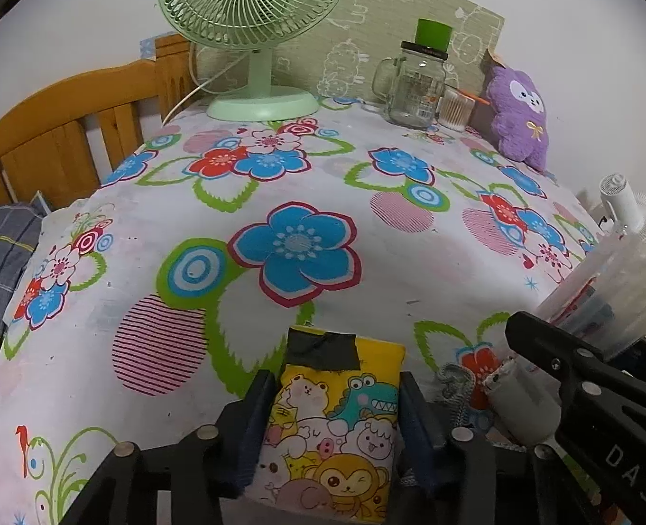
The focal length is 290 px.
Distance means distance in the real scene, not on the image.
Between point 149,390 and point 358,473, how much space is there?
0.103m

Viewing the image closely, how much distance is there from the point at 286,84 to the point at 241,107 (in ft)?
0.604

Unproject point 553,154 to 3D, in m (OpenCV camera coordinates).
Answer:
(0.584, -0.308, 0.545)

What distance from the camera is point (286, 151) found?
0.960ft

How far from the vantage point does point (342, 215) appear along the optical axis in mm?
220

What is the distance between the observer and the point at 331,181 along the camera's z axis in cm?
25.5

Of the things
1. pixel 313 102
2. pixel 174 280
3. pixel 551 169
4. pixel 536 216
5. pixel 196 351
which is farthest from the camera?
pixel 551 169

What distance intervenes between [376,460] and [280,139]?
0.326m

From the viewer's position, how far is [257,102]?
1.204 feet

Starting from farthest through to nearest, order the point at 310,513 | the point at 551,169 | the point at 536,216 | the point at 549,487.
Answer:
the point at 551,169 > the point at 536,216 > the point at 310,513 > the point at 549,487

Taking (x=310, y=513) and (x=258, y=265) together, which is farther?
(x=258, y=265)

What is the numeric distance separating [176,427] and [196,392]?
20mm

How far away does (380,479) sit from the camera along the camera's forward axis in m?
0.076

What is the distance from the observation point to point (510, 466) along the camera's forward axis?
2.11 inches

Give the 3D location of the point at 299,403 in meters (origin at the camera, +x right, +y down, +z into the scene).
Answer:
(-0.009, 0.050, 0.096)

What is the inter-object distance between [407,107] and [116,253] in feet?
1.369

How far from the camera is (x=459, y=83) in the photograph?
1.540ft

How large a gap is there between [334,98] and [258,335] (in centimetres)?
49.5

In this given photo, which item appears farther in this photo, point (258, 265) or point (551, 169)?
point (551, 169)

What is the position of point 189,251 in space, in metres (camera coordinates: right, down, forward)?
(-0.088, -0.010, 0.178)

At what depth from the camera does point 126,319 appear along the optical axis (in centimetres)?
13.8

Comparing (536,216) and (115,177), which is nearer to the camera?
(115,177)

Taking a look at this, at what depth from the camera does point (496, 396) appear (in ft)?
0.357
